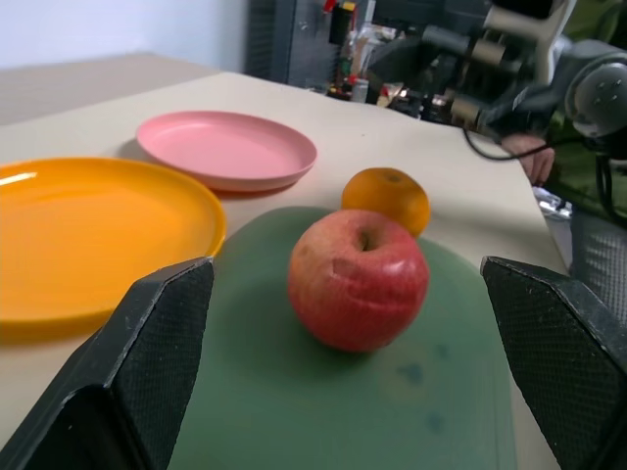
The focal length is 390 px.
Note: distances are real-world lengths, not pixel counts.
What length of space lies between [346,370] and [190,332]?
14.8 cm

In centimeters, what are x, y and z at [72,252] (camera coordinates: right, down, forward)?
(-16.5, 1.0, 26.0)

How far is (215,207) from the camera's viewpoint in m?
0.30

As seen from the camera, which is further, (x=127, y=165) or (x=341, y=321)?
(x=127, y=165)

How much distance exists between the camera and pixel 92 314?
204mm

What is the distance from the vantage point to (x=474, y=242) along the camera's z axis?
0.36 m

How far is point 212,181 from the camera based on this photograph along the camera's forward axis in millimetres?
353

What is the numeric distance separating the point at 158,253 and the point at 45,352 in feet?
0.32

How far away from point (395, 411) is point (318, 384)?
1.63 inches

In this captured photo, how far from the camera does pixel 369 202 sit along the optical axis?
0.999ft

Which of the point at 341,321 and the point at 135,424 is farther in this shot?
the point at 341,321

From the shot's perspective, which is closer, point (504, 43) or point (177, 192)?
point (504, 43)

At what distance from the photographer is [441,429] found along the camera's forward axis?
7.62 inches

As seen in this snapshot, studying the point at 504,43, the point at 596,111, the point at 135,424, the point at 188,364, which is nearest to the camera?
the point at 135,424

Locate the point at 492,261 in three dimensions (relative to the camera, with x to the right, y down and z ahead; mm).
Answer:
(44, 6, 95)

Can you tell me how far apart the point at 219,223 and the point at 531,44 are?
236 millimetres

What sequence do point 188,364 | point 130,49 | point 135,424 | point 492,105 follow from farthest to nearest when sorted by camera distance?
1. point 130,49
2. point 492,105
3. point 188,364
4. point 135,424

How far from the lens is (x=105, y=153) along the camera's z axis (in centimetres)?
40.3

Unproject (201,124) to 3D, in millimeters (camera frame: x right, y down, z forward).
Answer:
(-146, -146, 499)

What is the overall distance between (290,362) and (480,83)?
0.690ft

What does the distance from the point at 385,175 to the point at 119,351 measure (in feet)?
0.92

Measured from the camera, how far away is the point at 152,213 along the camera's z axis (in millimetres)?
314

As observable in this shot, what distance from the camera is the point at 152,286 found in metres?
0.07
